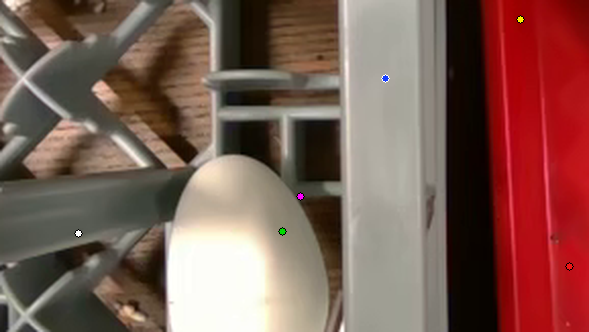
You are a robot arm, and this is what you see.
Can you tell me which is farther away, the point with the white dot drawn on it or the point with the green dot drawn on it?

the point with the green dot drawn on it

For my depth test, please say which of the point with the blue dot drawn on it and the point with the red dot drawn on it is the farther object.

the point with the red dot drawn on it

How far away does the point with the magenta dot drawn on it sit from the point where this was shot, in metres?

around 0.16 m

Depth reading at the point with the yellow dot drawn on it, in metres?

around 0.16 m

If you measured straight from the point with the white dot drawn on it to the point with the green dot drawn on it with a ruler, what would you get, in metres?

around 0.04 m

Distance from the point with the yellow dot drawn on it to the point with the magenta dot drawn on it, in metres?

around 0.07 m

